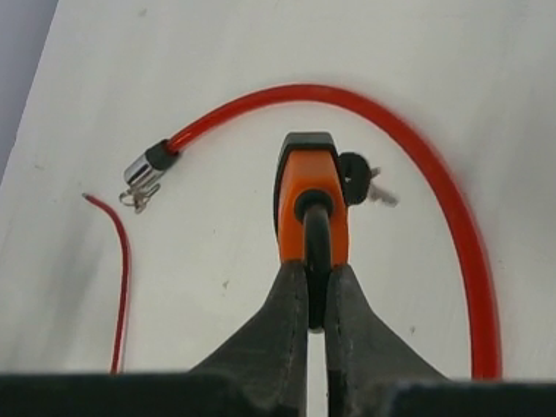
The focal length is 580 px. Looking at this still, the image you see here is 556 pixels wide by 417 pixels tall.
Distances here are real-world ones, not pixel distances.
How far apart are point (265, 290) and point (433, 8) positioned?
0.223m

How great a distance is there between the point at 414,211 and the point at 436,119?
2.25 inches

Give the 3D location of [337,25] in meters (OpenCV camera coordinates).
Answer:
(0.044, -0.134, 0.417)

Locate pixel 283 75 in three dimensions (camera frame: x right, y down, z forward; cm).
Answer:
(0.5, -10.5, 45.1)

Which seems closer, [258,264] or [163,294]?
[258,264]

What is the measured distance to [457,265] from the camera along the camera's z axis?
0.309 meters

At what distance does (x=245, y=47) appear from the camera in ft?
1.625

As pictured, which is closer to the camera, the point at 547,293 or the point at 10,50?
the point at 547,293

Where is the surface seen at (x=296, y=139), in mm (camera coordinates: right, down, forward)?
(6, -21, 179)

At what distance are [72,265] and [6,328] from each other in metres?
0.174

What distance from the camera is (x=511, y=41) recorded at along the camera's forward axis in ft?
1.021

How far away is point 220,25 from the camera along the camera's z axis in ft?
1.737

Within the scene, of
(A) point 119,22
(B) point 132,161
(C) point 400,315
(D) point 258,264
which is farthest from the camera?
(A) point 119,22

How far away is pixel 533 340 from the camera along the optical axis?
10.65 inches

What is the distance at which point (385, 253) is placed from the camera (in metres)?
0.345

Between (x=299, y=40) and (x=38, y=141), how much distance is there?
1.606 feet

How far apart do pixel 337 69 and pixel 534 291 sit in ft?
0.694

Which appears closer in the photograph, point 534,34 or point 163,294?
point 534,34

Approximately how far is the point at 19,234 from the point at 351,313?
0.756m

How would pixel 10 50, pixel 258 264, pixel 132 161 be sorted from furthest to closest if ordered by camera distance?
pixel 10 50, pixel 132 161, pixel 258 264

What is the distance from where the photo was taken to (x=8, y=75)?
2.961 feet

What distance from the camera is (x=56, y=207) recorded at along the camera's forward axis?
27.86 inches

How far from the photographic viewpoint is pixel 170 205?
527 mm
